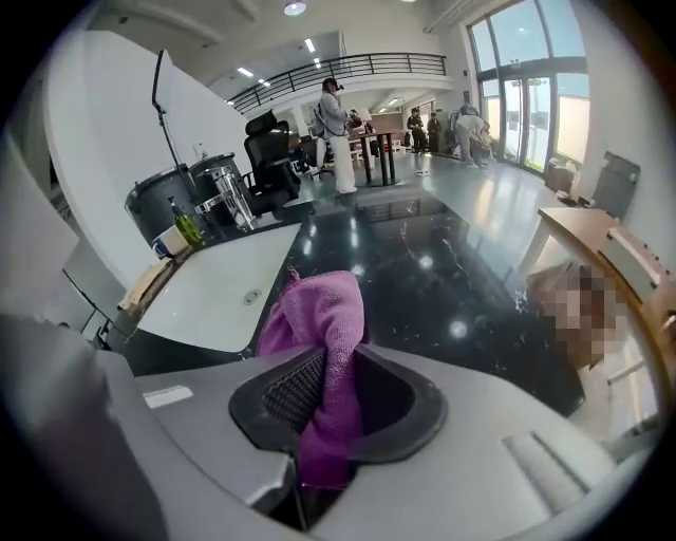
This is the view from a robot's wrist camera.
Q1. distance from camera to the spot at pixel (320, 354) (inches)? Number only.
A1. 3.7

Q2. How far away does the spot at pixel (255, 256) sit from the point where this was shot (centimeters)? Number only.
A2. 31.3

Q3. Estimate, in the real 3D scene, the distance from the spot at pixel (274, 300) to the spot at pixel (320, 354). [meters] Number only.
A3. 0.107

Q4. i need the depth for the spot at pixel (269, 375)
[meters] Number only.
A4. 0.063

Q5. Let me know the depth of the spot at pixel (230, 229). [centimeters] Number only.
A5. 46.0

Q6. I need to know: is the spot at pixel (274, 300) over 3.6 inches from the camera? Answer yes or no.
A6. Yes.

